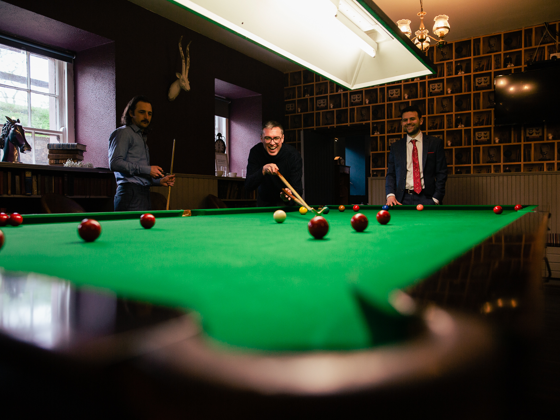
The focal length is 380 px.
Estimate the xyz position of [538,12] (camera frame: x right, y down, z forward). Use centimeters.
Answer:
(376, -287, 548)

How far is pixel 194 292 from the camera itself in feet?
1.56

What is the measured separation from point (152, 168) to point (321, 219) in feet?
9.01

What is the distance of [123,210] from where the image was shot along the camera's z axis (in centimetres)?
356

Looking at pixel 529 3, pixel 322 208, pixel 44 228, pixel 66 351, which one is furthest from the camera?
pixel 529 3

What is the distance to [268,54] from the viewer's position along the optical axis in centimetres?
725

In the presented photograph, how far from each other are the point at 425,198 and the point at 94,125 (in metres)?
4.41

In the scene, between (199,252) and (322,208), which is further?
(322,208)

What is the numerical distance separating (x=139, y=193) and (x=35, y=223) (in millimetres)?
1850

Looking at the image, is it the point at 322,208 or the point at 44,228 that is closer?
the point at 44,228

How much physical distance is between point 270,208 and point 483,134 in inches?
193

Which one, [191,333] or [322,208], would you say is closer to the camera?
[191,333]

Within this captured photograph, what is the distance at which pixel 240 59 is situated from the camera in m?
7.10

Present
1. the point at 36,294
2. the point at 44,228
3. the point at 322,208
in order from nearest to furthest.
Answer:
1. the point at 36,294
2. the point at 44,228
3. the point at 322,208

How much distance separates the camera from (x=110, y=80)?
4944mm

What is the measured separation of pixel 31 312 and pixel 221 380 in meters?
0.26

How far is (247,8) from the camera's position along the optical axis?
7.52 ft

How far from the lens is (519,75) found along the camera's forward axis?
5.92 metres

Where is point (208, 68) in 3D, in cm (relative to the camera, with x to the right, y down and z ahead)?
(-121, -239, 639)

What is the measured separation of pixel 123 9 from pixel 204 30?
4.51ft

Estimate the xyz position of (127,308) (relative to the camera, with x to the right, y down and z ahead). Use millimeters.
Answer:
(-155, 100, 383)

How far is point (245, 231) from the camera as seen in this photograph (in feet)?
4.68

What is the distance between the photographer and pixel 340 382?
0.23 m
